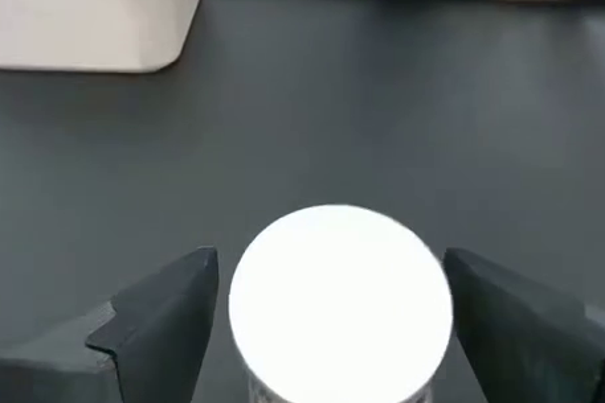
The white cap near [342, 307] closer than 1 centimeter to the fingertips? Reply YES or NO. NO.
